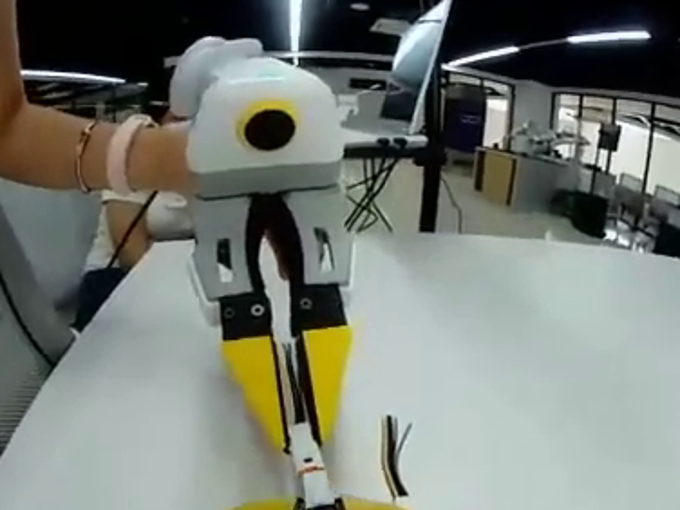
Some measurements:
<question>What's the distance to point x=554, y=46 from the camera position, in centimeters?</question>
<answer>Point x=554, y=46 sits 432.6 cm from the camera.</answer>
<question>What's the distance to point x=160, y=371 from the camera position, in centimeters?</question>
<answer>Point x=160, y=371 sits 25.7 cm from the camera.</answer>
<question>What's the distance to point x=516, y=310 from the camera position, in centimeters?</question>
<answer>Point x=516, y=310 sits 37.5 cm from the camera.</answer>
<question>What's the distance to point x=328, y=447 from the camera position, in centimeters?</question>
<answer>Point x=328, y=447 sits 19.9 cm from the camera.</answer>
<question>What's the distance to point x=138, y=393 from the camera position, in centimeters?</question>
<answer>Point x=138, y=393 sits 23.0 cm from the camera.</answer>
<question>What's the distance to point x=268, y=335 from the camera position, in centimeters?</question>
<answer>Point x=268, y=335 sits 15.5 cm from the camera.</answer>
